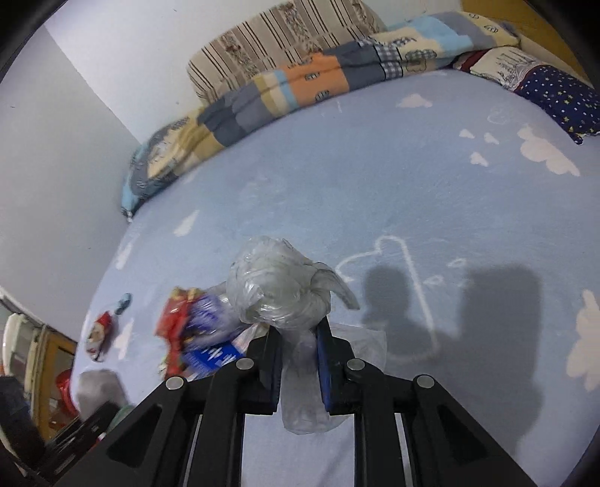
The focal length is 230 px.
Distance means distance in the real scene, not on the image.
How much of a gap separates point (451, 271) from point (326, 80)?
0.63 metres

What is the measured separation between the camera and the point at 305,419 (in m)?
0.09

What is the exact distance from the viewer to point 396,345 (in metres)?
0.17

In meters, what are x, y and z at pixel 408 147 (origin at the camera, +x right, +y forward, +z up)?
(0.172, 0.292, 0.168)

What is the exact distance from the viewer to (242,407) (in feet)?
0.21

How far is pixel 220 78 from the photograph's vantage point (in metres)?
0.65

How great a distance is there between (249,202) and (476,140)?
39.9 centimetres

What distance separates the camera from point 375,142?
33.5 centimetres

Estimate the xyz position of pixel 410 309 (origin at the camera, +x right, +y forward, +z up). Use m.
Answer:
(0.097, 0.175, -0.044)

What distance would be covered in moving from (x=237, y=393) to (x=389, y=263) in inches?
7.35

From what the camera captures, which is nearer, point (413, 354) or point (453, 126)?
point (413, 354)

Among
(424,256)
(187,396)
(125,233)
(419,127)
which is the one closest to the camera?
(187,396)

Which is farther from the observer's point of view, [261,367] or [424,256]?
[424,256]

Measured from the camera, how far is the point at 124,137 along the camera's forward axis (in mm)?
885

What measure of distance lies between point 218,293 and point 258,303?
0.13 metres

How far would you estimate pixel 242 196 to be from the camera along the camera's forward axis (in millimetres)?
423

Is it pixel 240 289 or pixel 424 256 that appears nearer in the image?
pixel 240 289

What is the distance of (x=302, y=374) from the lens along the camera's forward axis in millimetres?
97

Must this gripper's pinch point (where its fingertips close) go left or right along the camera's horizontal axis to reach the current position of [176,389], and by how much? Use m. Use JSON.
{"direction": "left", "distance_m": 0.040}

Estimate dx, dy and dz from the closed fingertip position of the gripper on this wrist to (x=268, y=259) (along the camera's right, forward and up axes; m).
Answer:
(-0.012, -0.035, 0.036)

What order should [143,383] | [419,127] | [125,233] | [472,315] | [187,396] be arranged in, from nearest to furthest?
[187,396], [472,315], [143,383], [419,127], [125,233]

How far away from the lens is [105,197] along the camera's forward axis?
0.77 m

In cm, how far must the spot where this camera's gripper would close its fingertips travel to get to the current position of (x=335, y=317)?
8.5

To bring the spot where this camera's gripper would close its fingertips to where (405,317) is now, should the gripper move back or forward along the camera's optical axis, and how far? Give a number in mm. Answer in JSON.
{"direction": "forward", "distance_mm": 44}

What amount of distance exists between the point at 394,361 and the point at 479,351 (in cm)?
7.2

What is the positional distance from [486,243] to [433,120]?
0.927ft

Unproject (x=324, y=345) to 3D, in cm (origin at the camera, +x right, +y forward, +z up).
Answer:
(1.2, 8.6, -3.5)
